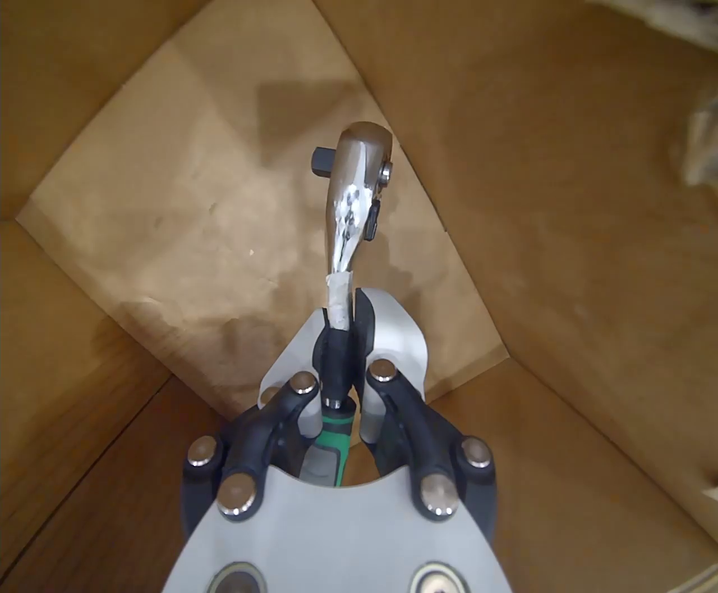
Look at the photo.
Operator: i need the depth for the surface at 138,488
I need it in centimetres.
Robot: ~14.3 cm
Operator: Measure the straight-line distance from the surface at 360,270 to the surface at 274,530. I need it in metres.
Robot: ~0.145 m
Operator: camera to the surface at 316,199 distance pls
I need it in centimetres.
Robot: ~16.5 cm
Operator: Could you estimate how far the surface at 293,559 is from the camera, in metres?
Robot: ~0.057 m
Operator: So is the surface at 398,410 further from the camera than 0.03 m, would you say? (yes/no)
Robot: yes
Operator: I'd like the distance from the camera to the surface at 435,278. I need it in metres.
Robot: ~0.190 m
